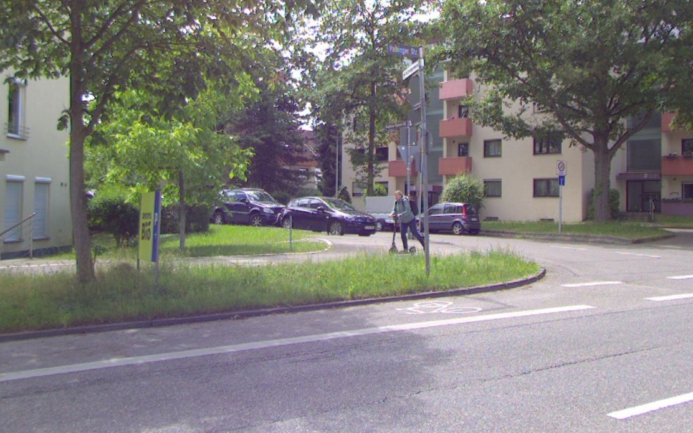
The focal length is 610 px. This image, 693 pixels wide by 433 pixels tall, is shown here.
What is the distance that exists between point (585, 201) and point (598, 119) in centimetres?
1020

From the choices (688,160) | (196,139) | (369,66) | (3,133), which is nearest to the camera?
(196,139)

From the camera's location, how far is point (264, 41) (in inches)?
409

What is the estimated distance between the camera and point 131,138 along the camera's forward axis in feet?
45.9

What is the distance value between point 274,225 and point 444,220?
1022cm

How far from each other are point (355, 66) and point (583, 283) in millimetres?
23341

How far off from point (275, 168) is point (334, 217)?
102ft

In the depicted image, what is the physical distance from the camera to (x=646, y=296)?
33.3 feet

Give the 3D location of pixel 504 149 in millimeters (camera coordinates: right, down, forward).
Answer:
(10770, -4464, 42770)

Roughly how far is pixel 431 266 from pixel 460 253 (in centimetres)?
222

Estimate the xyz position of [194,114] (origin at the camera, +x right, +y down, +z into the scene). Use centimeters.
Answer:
(-392, -250, 1539)

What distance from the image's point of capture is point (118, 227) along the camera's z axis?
836 inches

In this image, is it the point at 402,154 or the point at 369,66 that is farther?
the point at 369,66

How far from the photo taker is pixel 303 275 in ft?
33.3

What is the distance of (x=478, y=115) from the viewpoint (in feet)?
118

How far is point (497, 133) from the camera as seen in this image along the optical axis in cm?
4315

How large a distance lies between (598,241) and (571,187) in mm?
18766

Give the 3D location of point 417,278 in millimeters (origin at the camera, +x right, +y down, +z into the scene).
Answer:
(1173, 994, 10442)

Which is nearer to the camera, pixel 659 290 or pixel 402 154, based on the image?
pixel 659 290

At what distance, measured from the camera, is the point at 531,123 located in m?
34.4

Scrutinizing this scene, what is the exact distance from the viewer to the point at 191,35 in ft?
28.9

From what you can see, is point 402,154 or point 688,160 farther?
point 688,160

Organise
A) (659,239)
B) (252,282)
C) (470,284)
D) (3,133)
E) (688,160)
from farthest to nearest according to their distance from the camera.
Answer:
(688,160)
(659,239)
(3,133)
(470,284)
(252,282)
